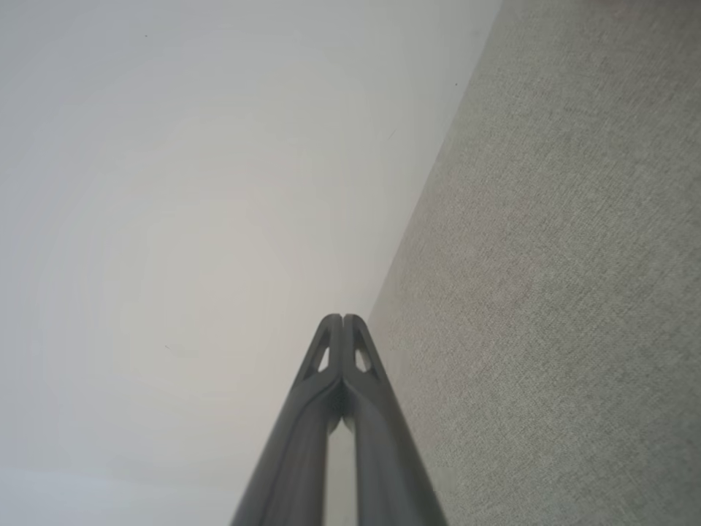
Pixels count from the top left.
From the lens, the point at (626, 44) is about 170mm away.
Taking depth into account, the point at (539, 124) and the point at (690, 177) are 104mm apart.
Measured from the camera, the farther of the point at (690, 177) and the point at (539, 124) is the point at (539, 124).
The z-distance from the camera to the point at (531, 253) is 204mm.
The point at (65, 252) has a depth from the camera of 521mm.
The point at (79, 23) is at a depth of 378mm.
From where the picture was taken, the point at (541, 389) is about 180mm away.
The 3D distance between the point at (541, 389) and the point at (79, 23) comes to 554mm.
